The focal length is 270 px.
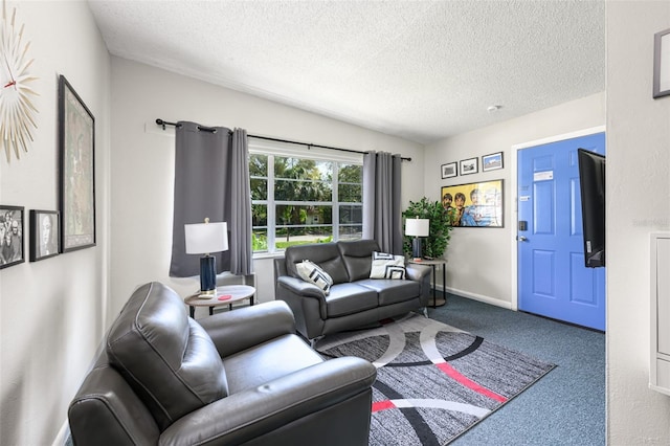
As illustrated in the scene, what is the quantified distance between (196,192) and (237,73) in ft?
4.13

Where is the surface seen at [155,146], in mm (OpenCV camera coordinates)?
(-1770, -758, 2699)

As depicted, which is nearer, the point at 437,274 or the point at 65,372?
the point at 65,372

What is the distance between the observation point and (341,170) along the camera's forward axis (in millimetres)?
4043

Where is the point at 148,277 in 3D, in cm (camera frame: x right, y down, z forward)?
(-182, 54, 267)

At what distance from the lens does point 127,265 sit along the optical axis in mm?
2590

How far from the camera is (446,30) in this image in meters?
2.01

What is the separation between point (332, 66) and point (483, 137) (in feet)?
8.24

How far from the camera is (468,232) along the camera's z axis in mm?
4066

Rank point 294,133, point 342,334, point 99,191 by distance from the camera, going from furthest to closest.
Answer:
point 294,133 → point 342,334 → point 99,191

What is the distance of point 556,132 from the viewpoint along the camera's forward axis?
3.15 meters

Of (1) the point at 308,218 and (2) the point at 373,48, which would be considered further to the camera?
(1) the point at 308,218

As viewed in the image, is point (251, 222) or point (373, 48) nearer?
point (373, 48)

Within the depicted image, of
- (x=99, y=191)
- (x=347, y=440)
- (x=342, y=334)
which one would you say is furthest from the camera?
(x=342, y=334)

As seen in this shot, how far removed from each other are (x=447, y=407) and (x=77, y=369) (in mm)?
2298

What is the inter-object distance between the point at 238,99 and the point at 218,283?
206 centimetres

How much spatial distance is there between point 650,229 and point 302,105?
129 inches

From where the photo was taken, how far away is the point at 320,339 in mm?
2730

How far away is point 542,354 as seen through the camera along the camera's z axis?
7.87 feet

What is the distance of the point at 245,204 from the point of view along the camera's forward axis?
3023 mm

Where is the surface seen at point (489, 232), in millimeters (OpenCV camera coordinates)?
(2143, 138, 3801)

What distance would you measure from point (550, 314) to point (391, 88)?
3.18 m

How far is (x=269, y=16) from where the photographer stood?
1.92 meters
